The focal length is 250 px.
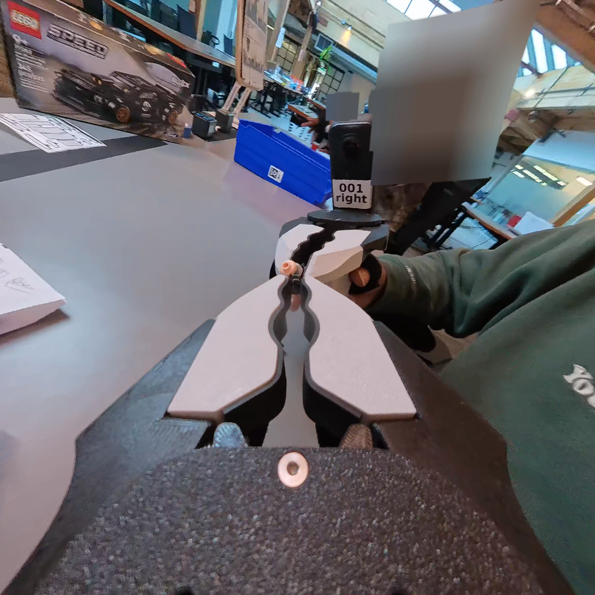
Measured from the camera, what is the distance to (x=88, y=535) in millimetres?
40

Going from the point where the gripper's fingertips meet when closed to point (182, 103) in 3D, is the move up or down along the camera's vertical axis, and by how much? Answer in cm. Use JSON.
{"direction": "up", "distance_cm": 40.2}

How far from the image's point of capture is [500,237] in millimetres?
3055

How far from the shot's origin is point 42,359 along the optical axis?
18.0 centimetres

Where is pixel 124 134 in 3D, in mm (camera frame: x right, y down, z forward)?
(-350, -329, 503)

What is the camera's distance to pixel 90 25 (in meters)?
0.39

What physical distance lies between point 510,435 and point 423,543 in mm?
248

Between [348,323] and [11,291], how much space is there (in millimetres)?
261

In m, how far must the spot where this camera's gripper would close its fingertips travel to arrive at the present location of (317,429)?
0.16

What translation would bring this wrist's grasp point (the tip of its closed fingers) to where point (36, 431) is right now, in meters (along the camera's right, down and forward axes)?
(-0.159, 0.092, 0.010)

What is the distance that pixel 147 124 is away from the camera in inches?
20.58

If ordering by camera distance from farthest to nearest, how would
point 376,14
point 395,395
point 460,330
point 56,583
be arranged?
point 376,14
point 460,330
point 395,395
point 56,583

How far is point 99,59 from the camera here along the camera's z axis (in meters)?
0.41

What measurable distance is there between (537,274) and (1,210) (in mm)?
579

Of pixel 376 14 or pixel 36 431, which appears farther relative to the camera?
pixel 376 14

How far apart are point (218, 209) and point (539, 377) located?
481mm

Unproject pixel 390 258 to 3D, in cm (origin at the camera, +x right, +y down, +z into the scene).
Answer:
(12.9, -5.4, 34.5)

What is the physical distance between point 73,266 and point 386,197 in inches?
43.36

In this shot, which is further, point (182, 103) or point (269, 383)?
point (182, 103)

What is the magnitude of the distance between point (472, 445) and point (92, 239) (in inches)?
14.23

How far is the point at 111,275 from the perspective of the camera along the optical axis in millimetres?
255

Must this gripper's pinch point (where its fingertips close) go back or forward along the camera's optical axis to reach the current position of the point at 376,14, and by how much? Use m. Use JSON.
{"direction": "forward", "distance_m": 4.823}

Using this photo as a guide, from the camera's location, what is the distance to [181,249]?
329 mm

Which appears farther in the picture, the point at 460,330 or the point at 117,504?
the point at 460,330

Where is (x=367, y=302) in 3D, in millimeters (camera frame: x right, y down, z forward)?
(82, 6, 293)

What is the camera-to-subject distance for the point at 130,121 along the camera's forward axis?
502mm

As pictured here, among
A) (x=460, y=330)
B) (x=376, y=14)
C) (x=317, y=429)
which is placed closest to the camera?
(x=317, y=429)
